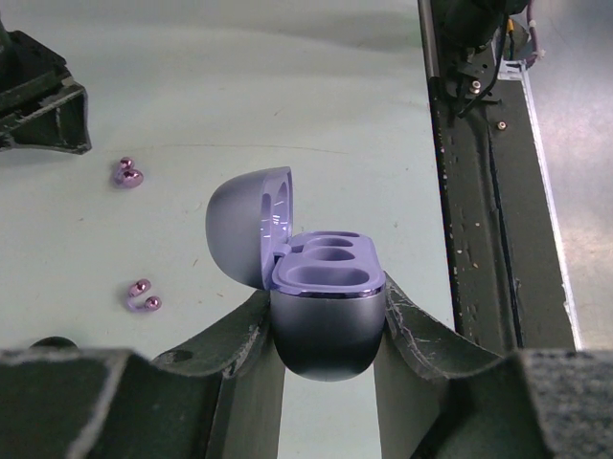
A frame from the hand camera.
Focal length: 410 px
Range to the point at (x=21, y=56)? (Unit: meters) ~0.297 meters
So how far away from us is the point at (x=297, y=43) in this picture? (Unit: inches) ~18.6 inches
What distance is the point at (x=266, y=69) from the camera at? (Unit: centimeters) ~45.5 centimeters
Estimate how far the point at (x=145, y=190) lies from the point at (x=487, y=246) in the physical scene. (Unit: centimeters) ~34.0 centimeters
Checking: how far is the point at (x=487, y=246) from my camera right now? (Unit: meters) ~0.411 meters
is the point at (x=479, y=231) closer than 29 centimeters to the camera No
